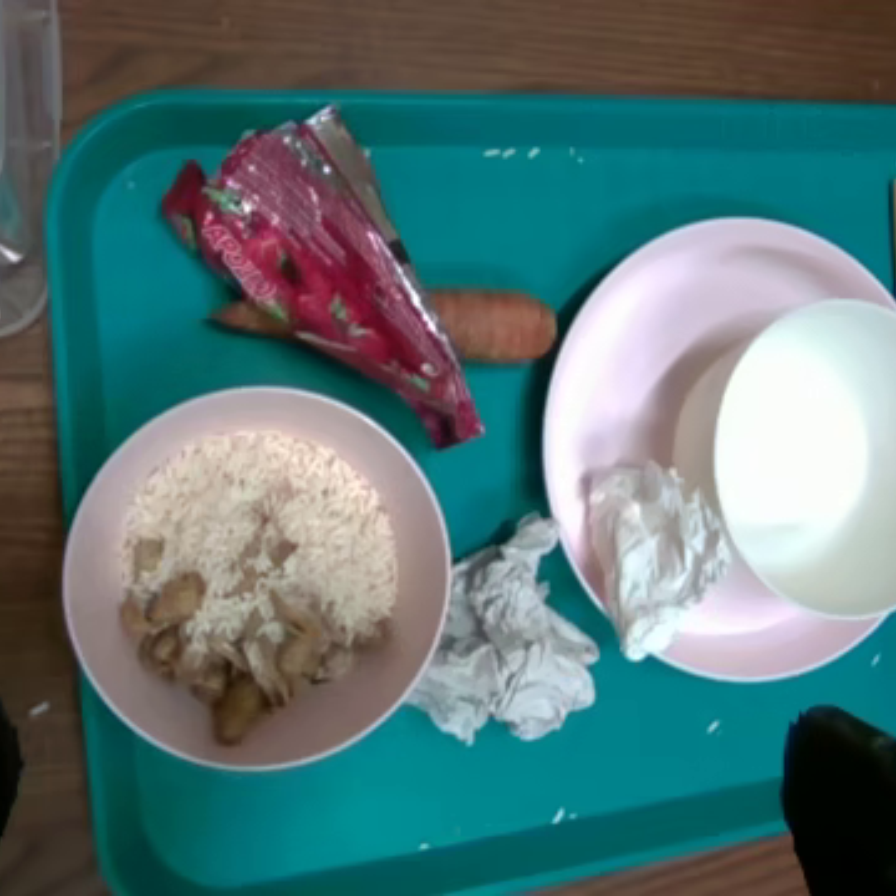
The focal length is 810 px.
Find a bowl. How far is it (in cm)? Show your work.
Location: (342, 708)
Opposite edges: (63, 579), (449, 579)
Size in pixels = 449 - 63 = 386 px
Actual size ≈ 12.0 cm
Distance from the camera = focal length · actual size / size in pixels = 810 · 12.0 / 386 = 25.2 cm
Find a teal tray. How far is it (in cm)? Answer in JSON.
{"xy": [426, 812], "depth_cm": 30.9}
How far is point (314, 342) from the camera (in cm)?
27.3
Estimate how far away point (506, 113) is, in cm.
31.2
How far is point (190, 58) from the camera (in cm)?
29.9
